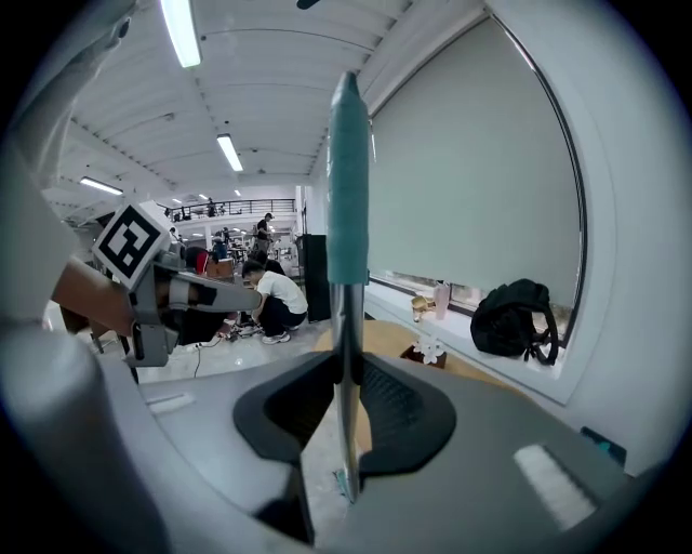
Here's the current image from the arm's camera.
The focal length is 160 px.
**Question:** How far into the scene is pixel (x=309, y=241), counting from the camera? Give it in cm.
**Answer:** 177.1 cm

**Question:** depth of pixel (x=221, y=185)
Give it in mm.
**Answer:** 3129 mm

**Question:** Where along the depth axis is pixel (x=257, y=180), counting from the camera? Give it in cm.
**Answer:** 340.7 cm

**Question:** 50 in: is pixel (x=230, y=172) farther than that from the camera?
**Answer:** Yes

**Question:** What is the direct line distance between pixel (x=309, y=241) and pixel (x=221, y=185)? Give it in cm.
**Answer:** 353.5 cm

